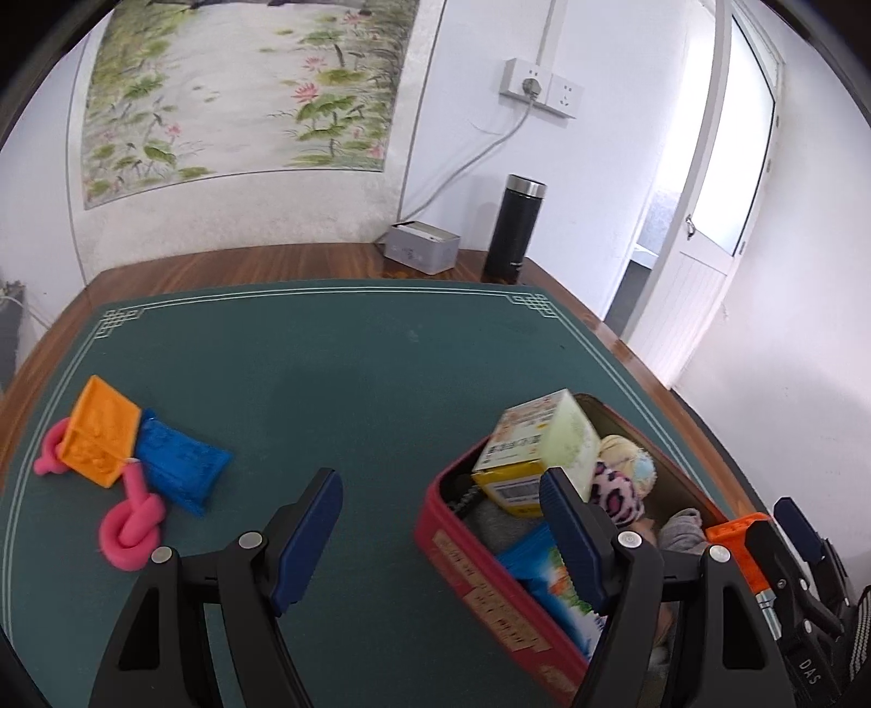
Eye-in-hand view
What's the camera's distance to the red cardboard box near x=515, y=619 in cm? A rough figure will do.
14 cm

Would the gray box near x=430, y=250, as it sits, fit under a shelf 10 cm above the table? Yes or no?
yes

